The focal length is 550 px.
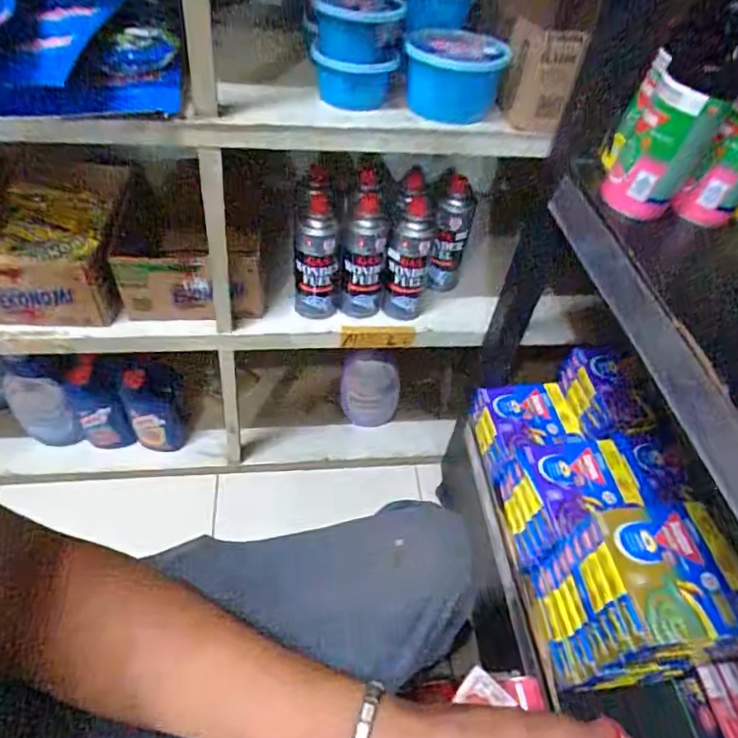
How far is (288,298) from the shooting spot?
0.820 meters

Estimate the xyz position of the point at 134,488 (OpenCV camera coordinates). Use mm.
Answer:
(-456, 232, 1082)

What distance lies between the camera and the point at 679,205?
51.4 cm

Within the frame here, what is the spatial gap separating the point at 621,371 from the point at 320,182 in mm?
522

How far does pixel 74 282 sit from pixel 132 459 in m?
0.460

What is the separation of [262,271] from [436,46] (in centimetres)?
37.3

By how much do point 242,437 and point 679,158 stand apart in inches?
35.67

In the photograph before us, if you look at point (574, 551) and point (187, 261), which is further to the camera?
point (187, 261)

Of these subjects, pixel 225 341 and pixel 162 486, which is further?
pixel 162 486

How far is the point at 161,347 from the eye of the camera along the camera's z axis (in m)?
0.819

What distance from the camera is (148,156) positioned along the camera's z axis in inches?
24.84

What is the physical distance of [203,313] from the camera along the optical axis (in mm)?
802

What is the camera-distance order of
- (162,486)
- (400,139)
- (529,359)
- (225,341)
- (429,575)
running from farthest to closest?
(529,359), (162,486), (225,341), (400,139), (429,575)

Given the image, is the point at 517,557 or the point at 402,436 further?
the point at 402,436

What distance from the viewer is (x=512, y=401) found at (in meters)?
0.843

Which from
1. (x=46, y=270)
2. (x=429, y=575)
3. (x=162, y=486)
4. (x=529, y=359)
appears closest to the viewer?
(x=429, y=575)

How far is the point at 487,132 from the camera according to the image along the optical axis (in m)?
0.607

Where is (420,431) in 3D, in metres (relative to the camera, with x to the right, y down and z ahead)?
(0.109, 0.130, 1.143)

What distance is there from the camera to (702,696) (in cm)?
63.6

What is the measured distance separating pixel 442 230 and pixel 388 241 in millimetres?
114

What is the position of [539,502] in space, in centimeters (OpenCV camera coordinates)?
(22.1, 17.2, 70.9)

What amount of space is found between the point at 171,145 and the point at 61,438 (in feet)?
2.249

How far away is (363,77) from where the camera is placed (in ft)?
1.922
